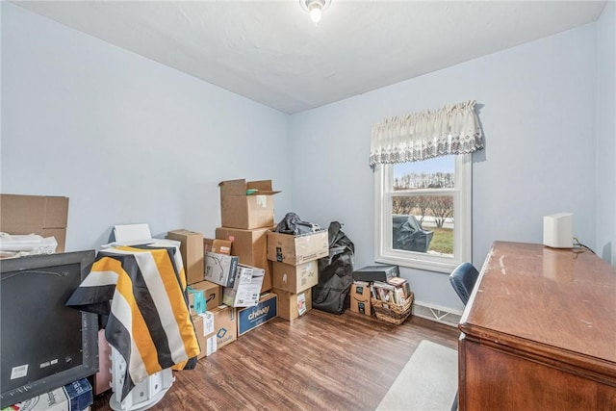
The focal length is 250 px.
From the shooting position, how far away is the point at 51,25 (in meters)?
1.73

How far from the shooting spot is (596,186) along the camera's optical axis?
1843mm

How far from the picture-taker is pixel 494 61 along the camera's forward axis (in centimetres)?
219

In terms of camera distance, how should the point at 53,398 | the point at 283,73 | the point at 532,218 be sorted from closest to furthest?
the point at 53,398
the point at 532,218
the point at 283,73

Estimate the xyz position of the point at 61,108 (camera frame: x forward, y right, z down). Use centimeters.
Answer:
(177, -172, -68)

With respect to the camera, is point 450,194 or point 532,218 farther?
point 450,194

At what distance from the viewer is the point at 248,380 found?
5.67 feet

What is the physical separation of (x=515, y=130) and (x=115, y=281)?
9.88ft

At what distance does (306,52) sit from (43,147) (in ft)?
6.62

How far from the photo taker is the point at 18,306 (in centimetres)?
115

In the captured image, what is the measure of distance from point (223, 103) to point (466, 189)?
2625 mm

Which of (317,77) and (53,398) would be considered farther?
(317,77)

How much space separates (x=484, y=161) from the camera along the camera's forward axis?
226cm

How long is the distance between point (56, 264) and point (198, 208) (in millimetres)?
1403

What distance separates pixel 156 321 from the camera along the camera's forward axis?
1.40m

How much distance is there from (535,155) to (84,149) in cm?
348

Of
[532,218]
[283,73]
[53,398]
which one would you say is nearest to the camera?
[53,398]

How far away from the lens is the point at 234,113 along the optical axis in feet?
9.57

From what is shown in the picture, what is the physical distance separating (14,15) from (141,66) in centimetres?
70

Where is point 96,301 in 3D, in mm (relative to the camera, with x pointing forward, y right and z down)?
(1263, -1051, 479)

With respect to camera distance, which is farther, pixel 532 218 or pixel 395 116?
pixel 395 116

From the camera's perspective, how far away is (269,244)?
2.62 meters

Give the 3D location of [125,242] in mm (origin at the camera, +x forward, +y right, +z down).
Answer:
(1897, -1364, 274)
